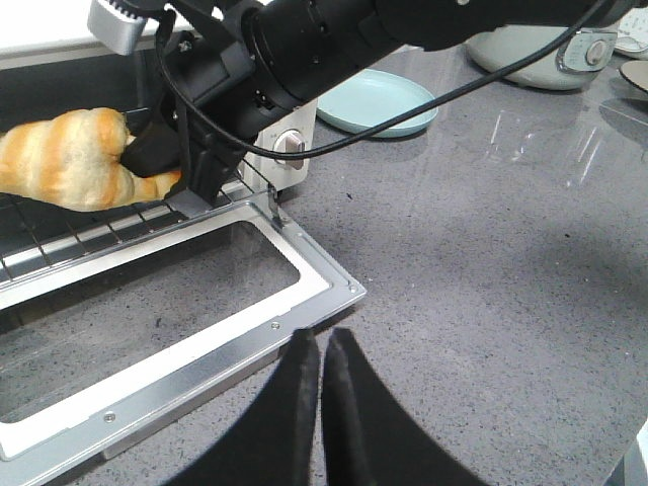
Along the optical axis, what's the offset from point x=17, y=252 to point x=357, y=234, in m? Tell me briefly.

It's 0.133 m deeper.

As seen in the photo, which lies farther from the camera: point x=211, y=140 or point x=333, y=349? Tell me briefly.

I'd go with point x=211, y=140.

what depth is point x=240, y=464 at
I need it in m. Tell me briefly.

0.064 m, roughly.

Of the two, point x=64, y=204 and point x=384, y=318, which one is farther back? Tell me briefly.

Point x=384, y=318 is more distant.

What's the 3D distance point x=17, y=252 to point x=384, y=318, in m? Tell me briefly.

My estimate is 0.291 m.

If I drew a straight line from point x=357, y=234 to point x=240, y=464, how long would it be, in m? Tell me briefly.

About 0.448 m apart.

